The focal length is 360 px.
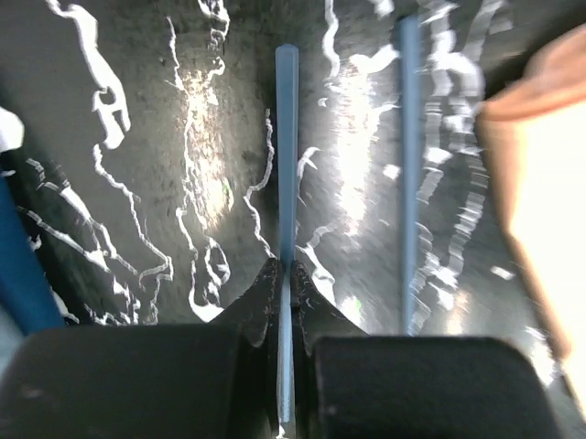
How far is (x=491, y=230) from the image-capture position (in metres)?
0.177

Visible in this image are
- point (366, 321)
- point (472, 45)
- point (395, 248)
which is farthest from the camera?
point (366, 321)

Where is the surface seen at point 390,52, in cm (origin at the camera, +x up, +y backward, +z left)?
(6.6, -13.7, -3.7)

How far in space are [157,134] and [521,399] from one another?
152mm

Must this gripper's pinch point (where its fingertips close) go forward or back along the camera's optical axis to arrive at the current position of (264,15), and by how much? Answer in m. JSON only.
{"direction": "back", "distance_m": 0.019}

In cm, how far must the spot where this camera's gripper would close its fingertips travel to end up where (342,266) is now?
4.6

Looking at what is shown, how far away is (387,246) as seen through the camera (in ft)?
0.592

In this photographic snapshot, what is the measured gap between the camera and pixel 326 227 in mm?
174

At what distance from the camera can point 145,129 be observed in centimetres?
14.9

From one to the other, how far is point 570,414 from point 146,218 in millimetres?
314

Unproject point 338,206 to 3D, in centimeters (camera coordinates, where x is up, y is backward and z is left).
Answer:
(0.8, -16.9, -2.1)

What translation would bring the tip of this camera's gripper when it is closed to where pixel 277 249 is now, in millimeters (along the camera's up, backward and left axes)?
(6, -30, 6)

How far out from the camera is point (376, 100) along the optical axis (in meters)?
0.146

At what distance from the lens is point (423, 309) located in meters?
0.202

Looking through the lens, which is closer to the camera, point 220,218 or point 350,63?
point 350,63

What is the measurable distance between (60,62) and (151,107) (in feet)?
0.118

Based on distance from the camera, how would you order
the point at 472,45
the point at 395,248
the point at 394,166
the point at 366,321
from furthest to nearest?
the point at 366,321 > the point at 395,248 > the point at 394,166 > the point at 472,45

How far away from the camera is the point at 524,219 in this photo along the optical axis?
15.8cm

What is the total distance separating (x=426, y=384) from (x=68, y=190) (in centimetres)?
17.6

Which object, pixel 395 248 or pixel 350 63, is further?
pixel 395 248

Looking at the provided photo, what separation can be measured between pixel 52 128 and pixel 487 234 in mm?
206

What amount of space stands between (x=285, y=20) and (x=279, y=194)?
0.231 ft

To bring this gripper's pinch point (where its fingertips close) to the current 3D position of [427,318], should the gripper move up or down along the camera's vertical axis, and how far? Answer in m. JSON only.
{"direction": "down", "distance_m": 0.036}

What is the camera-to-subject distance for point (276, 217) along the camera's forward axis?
0.560ft

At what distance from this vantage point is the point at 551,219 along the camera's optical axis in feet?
0.505

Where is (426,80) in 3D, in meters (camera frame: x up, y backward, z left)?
(0.057, -0.143, -0.053)

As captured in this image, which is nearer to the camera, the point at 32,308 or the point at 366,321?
the point at 32,308
